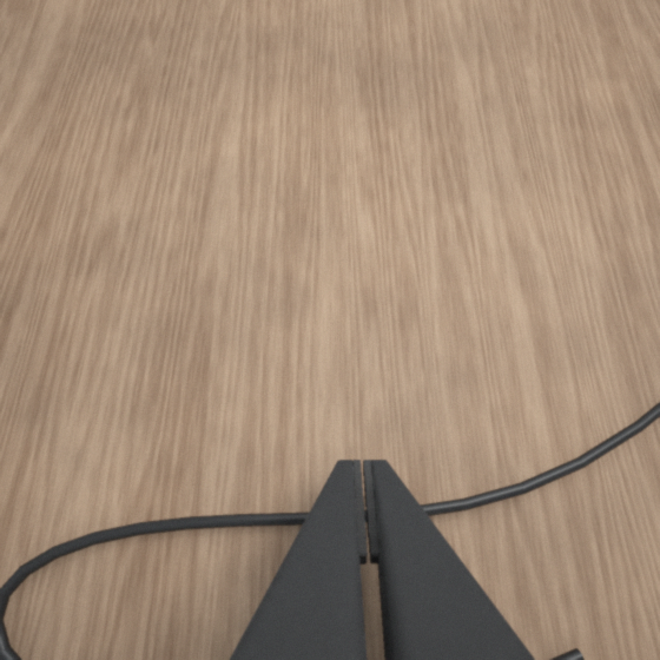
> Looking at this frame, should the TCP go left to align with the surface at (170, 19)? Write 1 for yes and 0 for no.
1
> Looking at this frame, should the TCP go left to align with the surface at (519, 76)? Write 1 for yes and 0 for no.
0
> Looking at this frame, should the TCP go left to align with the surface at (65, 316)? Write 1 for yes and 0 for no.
1
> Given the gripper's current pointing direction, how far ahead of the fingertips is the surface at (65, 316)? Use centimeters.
The gripper's remaining advance to be level with the surface at (65, 316) is 5.1 cm.
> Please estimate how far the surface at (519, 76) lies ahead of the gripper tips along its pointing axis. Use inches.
In the pointing direction, the distance still to close between the jaws and the surface at (519, 76) is 6.9 in.
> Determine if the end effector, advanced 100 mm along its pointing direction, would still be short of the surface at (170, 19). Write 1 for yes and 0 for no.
1
